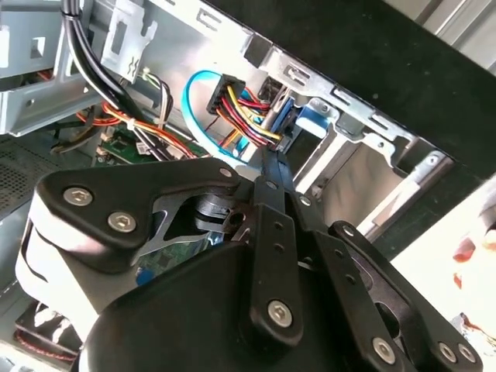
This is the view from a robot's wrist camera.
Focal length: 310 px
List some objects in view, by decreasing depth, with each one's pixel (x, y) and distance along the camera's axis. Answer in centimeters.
metal bracket: [124, 46], 25.7 cm
blue flat cable: [243, 142], 25.5 cm
multicolored wire bundle: [117, 117], 24.4 cm
metal bracket: [29, 34], 23.9 cm
metal bracket: [23, 110], 21.0 cm
black cable bundle: [87, 63], 20.4 cm
black power connector: [238, 86], 17.5 cm
metal bracket: [330, 147], 17.2 cm
multicolored wire bundle: [245, 115], 17.1 cm
metal bracket: [315, 117], 15.8 cm
metal bracket: [412, 184], 15.7 cm
metal bracket: [301, 80], 14.2 cm
metal bracket: [222, 29], 13.8 cm

